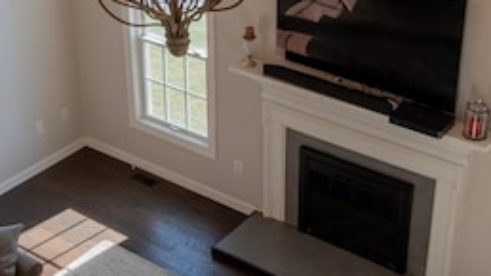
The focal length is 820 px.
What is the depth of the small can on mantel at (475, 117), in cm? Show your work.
Edges: (479, 98), (475, 141)
Physical size: about 27.3 cm
Apparent size = sqrt((479 - 475)^2 + (141 - 98)^2) = 43 px
Depth = focal length * physical size / apparent size = 820 * 27.3 / 43 = 520.6 cm
